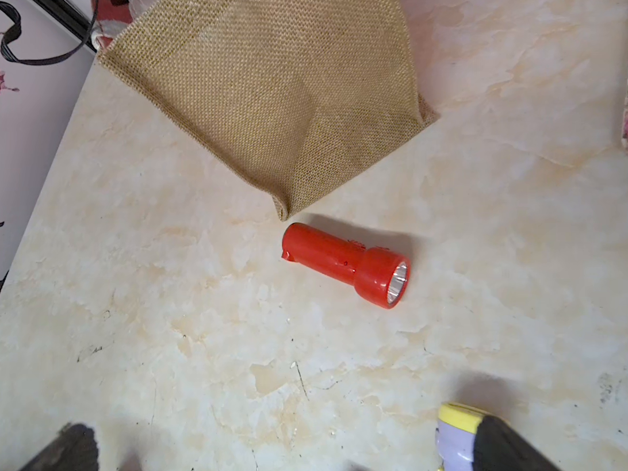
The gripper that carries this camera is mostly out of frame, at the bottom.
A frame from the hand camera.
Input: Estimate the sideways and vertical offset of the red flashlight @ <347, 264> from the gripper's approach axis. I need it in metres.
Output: Right: 0.053 m, then down: 0.095 m.
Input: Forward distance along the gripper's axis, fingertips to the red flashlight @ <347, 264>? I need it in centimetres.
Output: About 22.9 cm.
